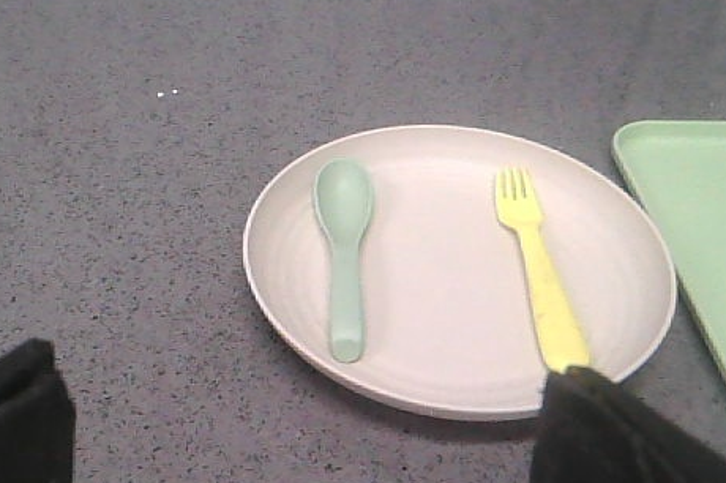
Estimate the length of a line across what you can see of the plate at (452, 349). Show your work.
True size ≈ 21.8 cm
Edge pixels: (245, 272), (673, 272)
Apparent size = 673 - 245 = 428 px
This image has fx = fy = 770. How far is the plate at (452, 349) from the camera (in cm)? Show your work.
Depth = focal length · true size / apparent size = 770 · 21.8 / 428 = 39.2 cm
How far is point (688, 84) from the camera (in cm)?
60.2
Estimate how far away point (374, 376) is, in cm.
37.5
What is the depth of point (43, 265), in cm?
44.1
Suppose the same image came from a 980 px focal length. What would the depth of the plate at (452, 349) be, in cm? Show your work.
Depth = focal length · true size / apparent size = 980 · 21.8 / 428 = 49.9 cm
